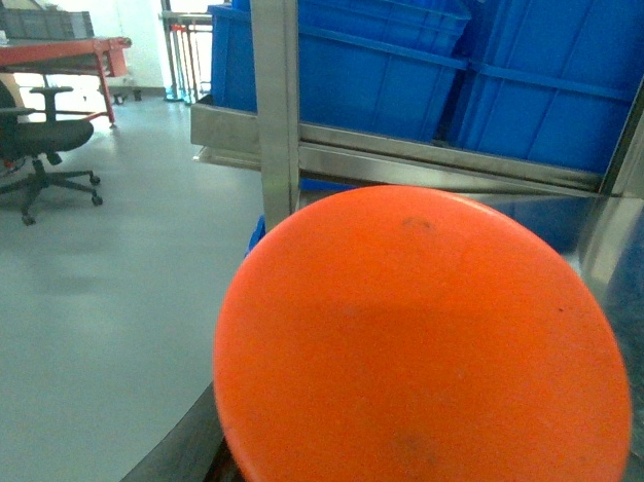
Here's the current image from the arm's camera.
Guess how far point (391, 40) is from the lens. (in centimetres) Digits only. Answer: 75.2
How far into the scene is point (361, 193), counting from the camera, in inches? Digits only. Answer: 3.3
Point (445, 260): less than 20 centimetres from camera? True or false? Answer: true
